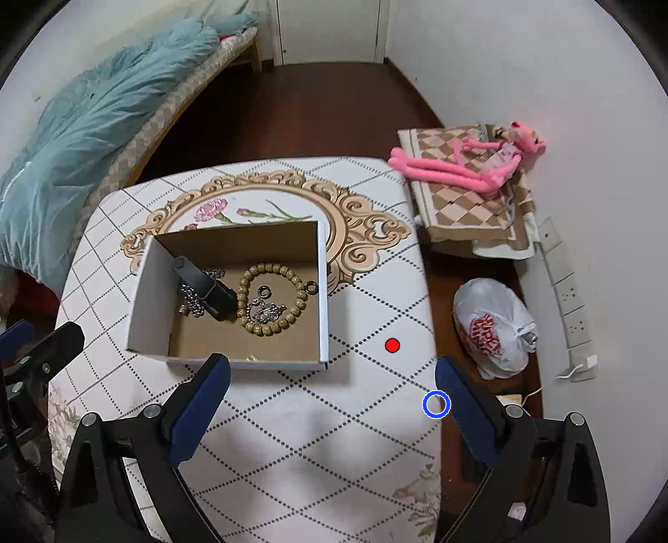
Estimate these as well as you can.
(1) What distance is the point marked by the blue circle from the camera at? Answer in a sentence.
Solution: It's about 218 millimetres away.
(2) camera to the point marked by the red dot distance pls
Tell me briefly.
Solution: Around 243 millimetres.
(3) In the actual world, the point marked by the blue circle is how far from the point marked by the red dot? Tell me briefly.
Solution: Estimated: 76 millimetres.
